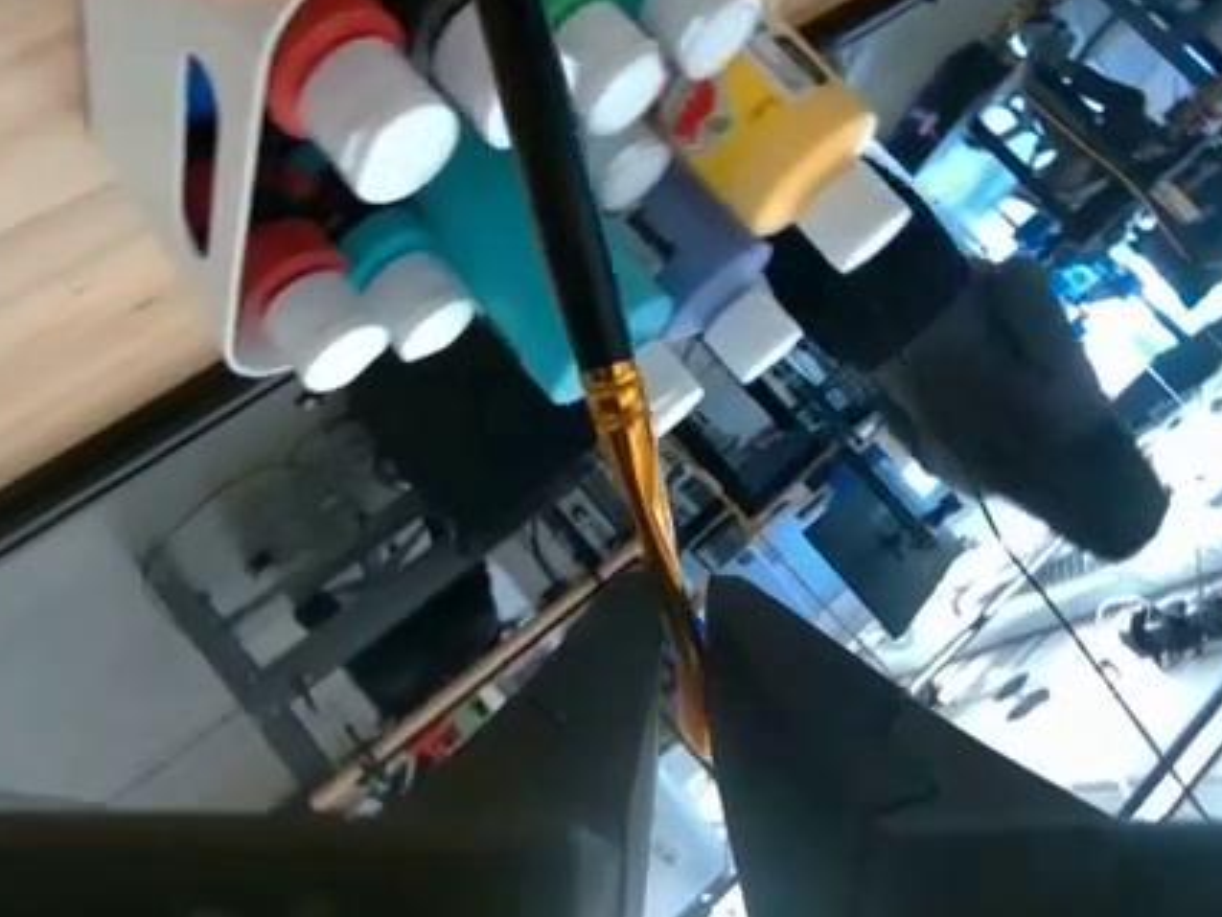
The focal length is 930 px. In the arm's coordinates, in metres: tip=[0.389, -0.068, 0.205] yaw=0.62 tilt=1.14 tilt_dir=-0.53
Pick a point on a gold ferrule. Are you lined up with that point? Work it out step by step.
Gold ferrule: at (628, 447)
Spot straight below the gripper: above the picture
Gap right in the picture ≈ 0.007 m
Gap up in the picture ≈ 0.016 m, after correcting for the viewing angle (in raw pixels, the point is below the landing spot)
Picture right, in the arm's axes = (cos(yaw), sin(yaw)) = (cos(0.62), sin(0.62)) = (0.814, 0.581)
Picture up, in the arm's axes = (-sin(yaw), cos(yaw)) = (-0.581, 0.814)
Move = gap right * picture right + gap up * picture up = 0.007 * (0.814, 0.581) + 0.016 * (-0.581, 0.814) = (-0.004, 0.017) m
Goal = tip + move = (0.389, -0.068) + (-0.004, 0.017) = (0.385, -0.051) m
Distance to move = sqrt((-0.004)^2 + 0.017^2) = 0.017 m
Lined up (within 0.02 m)? 0.017 < 0.02, so yes
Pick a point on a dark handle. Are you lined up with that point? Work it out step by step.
Dark handle: at (541, 148)
Spot straight below the gripper: above the picture
Gap right in the picture ≈ 0.017 m
Gap up in the picture ≈ 0.033 m, after correcting for the viewing angle (in raw pixels, the point is below the landing spot)
Picture right, in the arm's axes = (cos(yaw), sin(yaw)) = (cos(0.62), sin(0.62)) = (0.814, 0.581)
Picture up, in the arm's axes = (-sin(yaw), cos(yaw)) = (-0.581, 0.814)
Move = gap right * picture right + gap up * picture up = 0.017 * (0.814, 0.581) + 0.033 * (-0.581, 0.814) = (-0.005, 0.037) m
Goal = tip + move = (0.389, -0.068) + (-0.005, 0.037) = (0.384, -0.031) m
Distance to move = sqrt((-0.005)^2 + 0.037^2) = 0.037 m
Lined up (within 0.02 m)? 0.037 >= 0.02, so no
